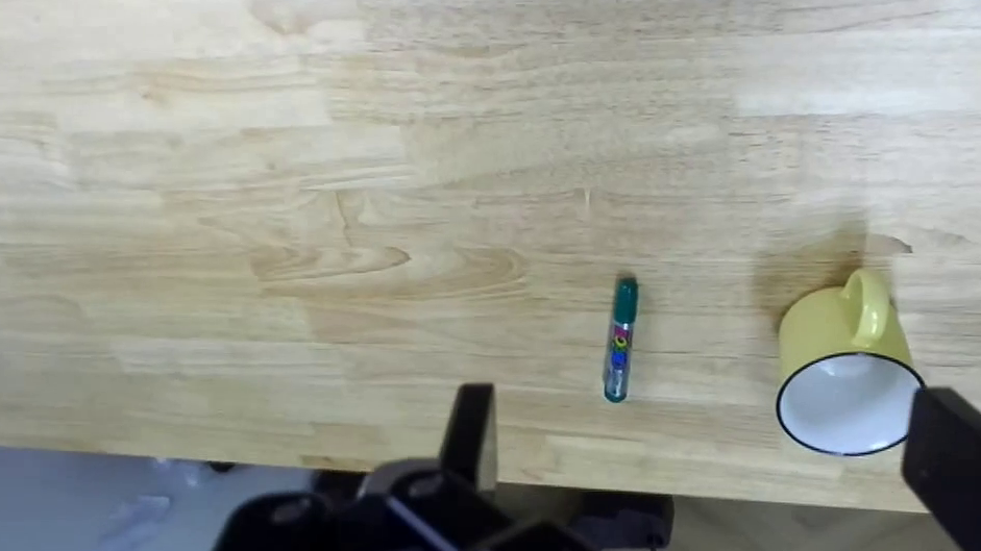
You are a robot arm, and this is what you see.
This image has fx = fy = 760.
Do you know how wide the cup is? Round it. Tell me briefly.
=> Just about 9 centimetres.
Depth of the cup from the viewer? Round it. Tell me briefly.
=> 58 centimetres or so.
